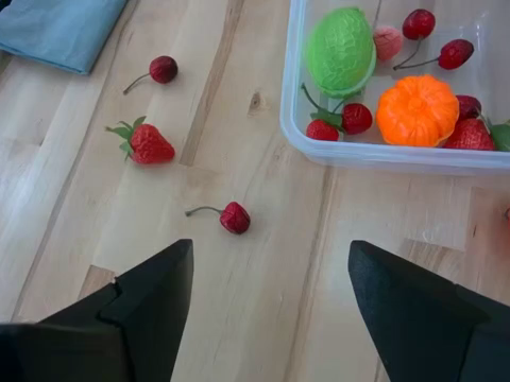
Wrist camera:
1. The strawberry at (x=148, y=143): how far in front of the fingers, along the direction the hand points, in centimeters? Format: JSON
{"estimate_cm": 16.7}
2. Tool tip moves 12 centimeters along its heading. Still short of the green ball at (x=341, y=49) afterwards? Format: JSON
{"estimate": true}
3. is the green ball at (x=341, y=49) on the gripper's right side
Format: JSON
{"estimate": true}
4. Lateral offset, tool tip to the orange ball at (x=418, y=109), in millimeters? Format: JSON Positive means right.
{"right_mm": 108}
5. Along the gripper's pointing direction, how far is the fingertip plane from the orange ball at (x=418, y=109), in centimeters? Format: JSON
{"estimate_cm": 13.8}
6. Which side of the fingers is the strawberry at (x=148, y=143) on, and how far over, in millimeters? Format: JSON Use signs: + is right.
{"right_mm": -83}
